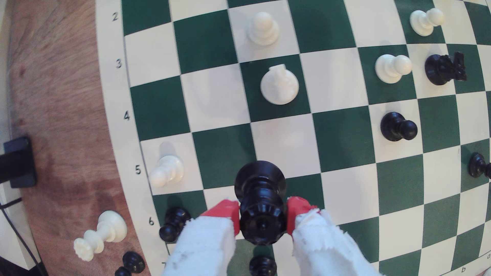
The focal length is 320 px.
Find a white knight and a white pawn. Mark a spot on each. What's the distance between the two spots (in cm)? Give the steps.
White knight: pixel (279, 86), depth: about 14.9 cm
White pawn: pixel (167, 171), depth: about 17.3 cm
Difference across the image: about 7.5 cm
Depth difference = 17.3 - 14.9 = 2.4 cm
Distance = sqrt(difference across the image^2 + depth difference^2) = sqrt(7.5^2 + 2.4^2) = 7.9 cm
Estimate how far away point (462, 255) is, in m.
0.20
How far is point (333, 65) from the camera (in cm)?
18.1
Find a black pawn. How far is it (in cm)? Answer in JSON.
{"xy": [398, 127], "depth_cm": 17.2}
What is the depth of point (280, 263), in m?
0.20
